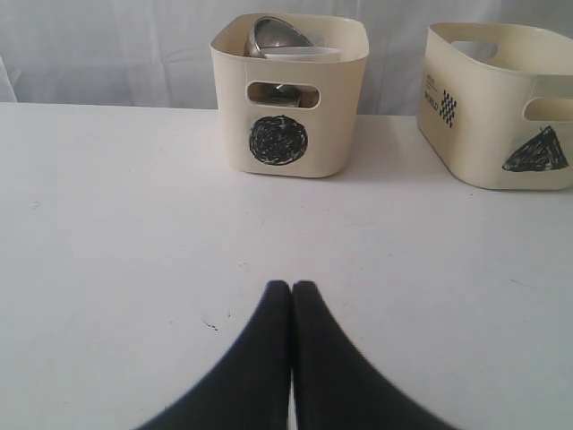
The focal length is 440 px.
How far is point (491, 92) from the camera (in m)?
0.53
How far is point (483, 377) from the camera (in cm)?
32.7
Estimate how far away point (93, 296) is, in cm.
39.5
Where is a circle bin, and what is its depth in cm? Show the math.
Pixel: (271, 139)
Edges: (216, 90), (358, 99)
Apparent size = sqrt((358 - 216)^2 + (99 - 90)^2) = 142 px
Real size ≈ 18.5 cm
Distance from the camera = focal length * real size / apparent size = 440 * 18.5 / 142 = 57.3 cm
